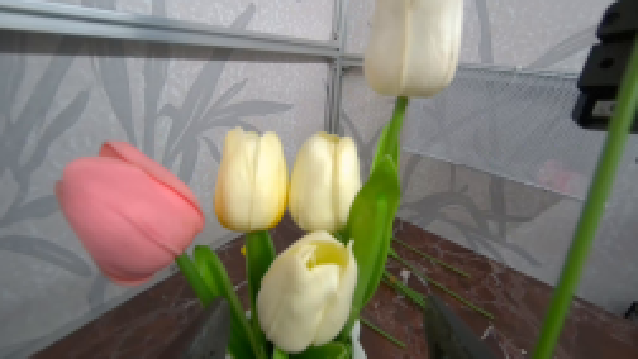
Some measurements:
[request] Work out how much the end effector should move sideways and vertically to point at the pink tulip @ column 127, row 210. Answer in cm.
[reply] 6.4 left, 3.8 up
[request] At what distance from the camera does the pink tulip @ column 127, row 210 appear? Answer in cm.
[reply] 8.3
